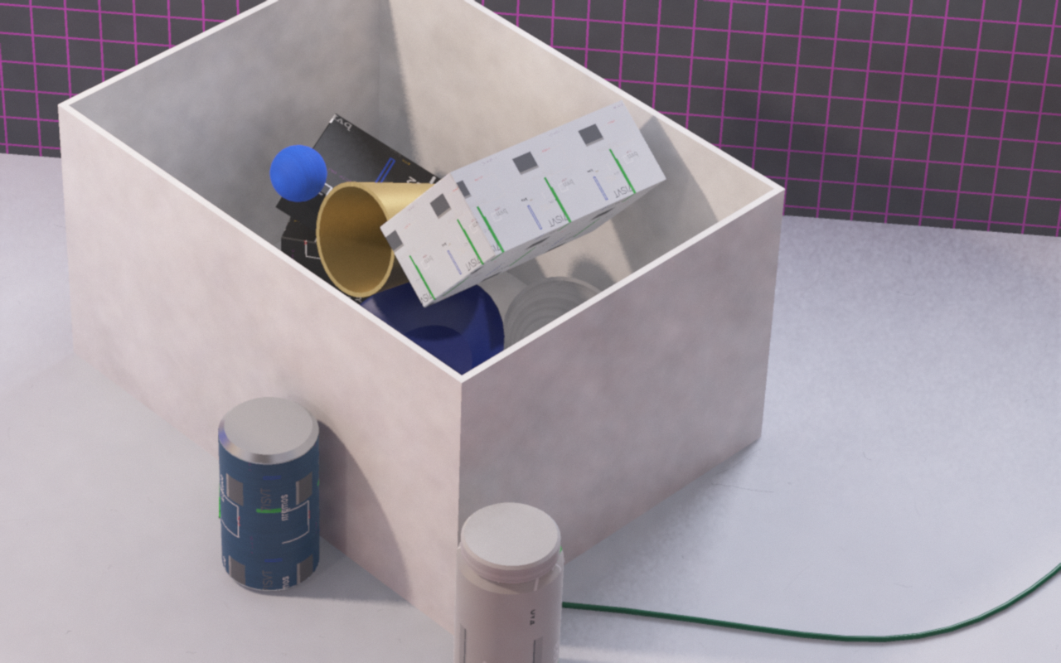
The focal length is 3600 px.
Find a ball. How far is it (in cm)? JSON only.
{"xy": [297, 173], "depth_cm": 250.2}
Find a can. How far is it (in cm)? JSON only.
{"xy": [269, 493], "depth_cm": 235.6}
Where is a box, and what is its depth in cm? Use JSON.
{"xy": [521, 202], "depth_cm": 238.1}
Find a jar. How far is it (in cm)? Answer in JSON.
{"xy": [508, 587], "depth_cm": 225.2}
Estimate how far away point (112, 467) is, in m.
2.508
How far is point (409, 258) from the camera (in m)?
2.417
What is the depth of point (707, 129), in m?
2.964
